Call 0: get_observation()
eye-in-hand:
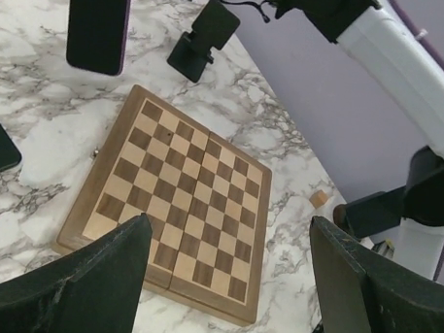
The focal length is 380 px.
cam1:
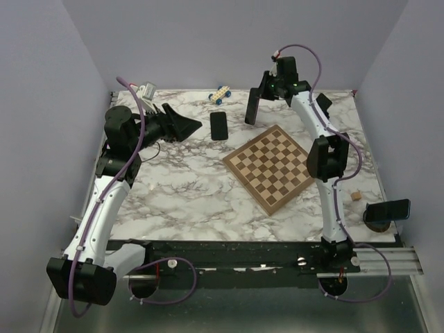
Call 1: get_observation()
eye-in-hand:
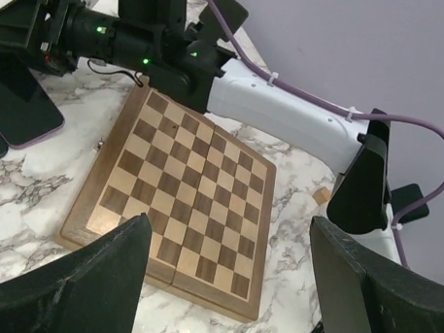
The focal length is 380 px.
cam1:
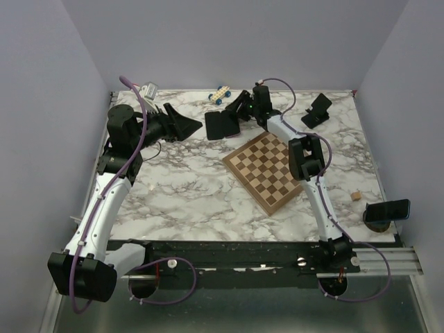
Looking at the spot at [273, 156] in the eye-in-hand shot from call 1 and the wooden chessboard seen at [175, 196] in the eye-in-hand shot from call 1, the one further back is the spot at [273, 156] in the eye-in-hand shot from call 1.
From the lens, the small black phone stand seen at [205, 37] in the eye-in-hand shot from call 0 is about 701 mm away.
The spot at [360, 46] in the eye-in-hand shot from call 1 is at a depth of 787 mm.
